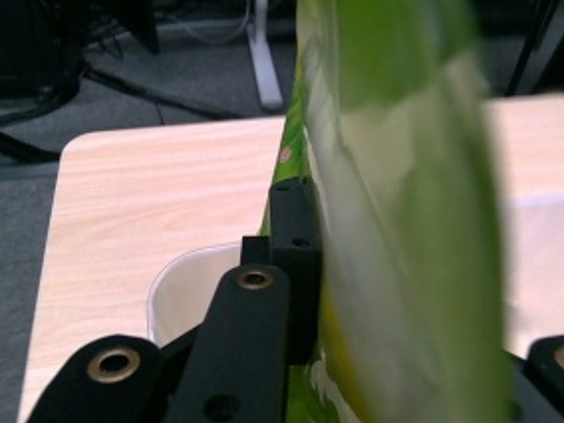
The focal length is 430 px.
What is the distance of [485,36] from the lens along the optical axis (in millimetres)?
1023

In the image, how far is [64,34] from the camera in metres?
1.367

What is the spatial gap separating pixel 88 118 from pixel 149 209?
1.136 m

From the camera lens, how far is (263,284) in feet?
0.238

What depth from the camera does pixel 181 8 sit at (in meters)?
1.753

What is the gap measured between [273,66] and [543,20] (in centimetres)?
79.4

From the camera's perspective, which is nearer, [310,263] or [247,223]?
[310,263]

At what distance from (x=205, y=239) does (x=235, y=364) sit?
250mm

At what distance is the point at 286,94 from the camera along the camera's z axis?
1.409 metres

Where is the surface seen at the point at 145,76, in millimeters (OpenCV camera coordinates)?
(-460, -457, 1452)

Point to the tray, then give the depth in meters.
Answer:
(179, 275), 0.186 meters

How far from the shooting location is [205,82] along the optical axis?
1452mm

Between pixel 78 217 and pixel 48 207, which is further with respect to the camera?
pixel 48 207

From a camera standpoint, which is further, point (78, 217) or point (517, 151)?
point (517, 151)

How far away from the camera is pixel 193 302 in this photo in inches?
7.88

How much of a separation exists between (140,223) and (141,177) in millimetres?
45

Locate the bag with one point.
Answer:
(392, 223)

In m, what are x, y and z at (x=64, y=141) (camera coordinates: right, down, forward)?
(-0.624, -0.199, 1.225)

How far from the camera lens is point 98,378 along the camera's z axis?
0.056 meters
